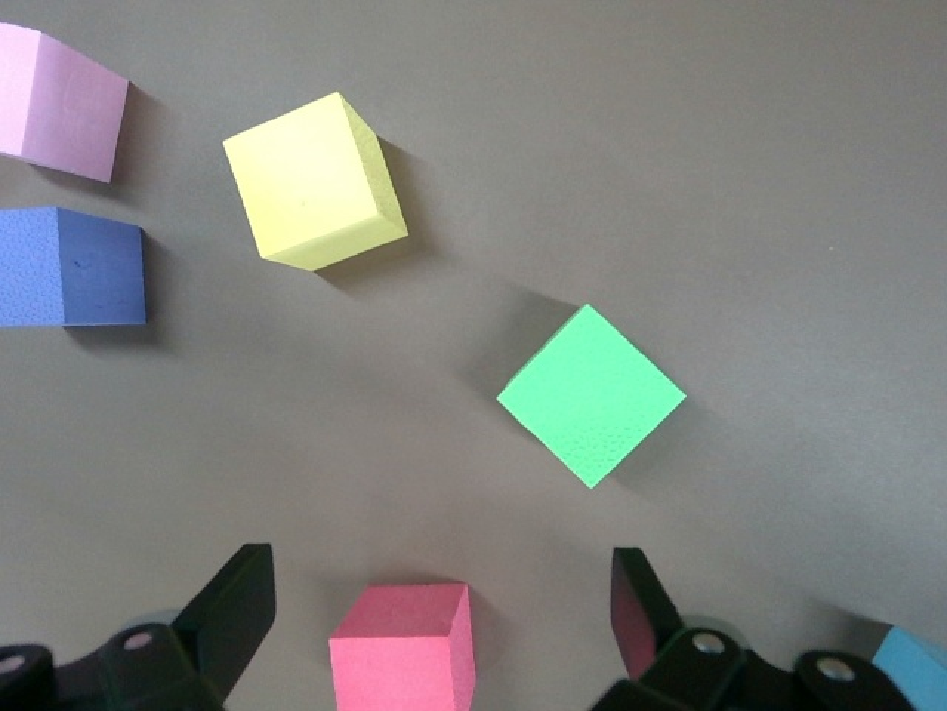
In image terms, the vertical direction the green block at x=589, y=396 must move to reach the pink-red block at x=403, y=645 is down.
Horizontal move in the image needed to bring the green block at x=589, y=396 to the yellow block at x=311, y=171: left.
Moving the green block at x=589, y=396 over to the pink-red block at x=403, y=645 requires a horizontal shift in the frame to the left.
